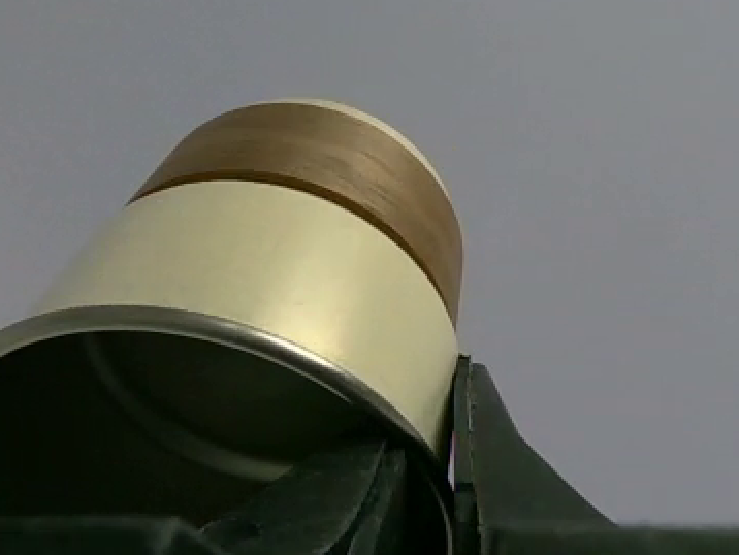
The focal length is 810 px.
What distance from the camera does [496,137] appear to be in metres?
0.506

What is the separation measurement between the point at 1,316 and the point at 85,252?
0.512 m

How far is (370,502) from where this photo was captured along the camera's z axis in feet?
0.284

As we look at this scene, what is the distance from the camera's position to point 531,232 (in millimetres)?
514

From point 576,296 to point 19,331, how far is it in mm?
445

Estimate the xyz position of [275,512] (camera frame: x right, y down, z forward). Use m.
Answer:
(-0.009, 0.024, 0.084)

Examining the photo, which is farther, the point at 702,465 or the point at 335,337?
the point at 702,465

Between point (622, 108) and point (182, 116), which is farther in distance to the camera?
point (182, 116)

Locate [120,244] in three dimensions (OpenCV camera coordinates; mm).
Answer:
(-36, -5, 123)

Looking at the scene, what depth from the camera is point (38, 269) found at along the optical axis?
0.591 m

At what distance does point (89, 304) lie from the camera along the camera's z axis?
0.365 feet

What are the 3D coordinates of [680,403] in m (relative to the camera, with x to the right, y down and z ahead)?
(0.211, 0.086, 0.529)

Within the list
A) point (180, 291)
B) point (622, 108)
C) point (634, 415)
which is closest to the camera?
point (180, 291)

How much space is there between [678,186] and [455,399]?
42.4 cm

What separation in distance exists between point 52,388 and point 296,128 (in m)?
0.063

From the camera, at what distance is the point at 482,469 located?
92 millimetres

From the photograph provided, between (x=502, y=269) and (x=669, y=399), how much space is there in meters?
0.146

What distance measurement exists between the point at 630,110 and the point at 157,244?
43.1 cm

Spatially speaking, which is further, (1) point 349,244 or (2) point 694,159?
(2) point 694,159

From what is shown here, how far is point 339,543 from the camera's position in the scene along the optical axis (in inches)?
2.83

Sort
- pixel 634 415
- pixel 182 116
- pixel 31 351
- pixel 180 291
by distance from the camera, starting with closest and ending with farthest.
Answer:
pixel 180 291, pixel 31 351, pixel 634 415, pixel 182 116

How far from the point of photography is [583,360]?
52.9 centimetres

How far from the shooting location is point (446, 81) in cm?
50.5
